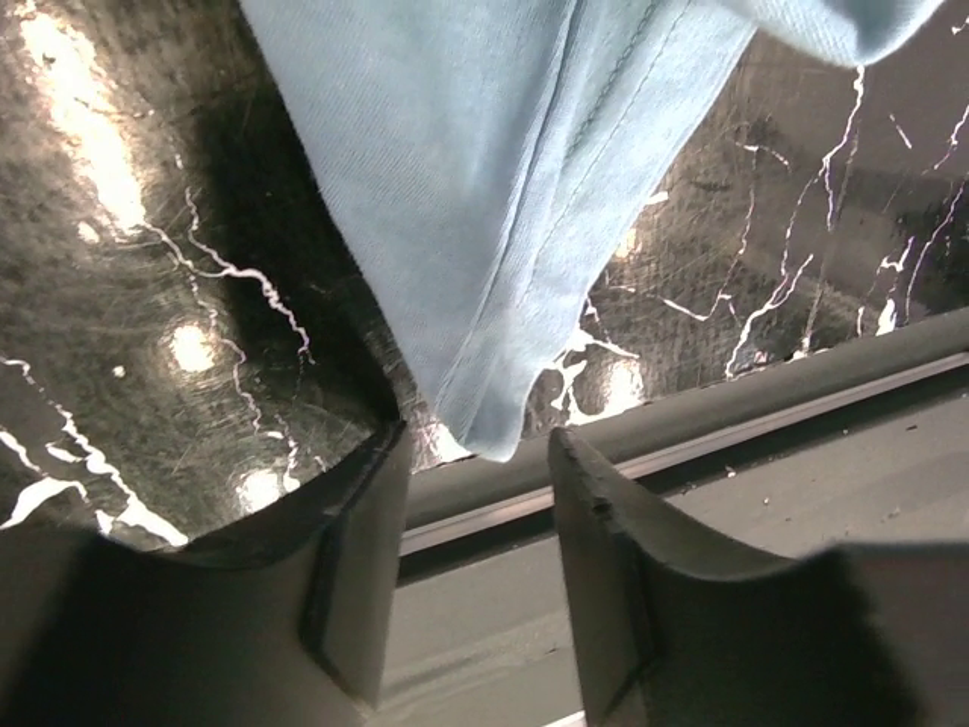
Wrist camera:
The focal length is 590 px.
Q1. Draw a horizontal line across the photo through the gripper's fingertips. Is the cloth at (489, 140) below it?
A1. No.

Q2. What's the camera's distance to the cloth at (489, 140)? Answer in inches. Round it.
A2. 4 inches or so.

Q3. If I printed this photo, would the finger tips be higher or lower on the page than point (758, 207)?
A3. In the photo, the finger tips appear lower than point (758, 207).

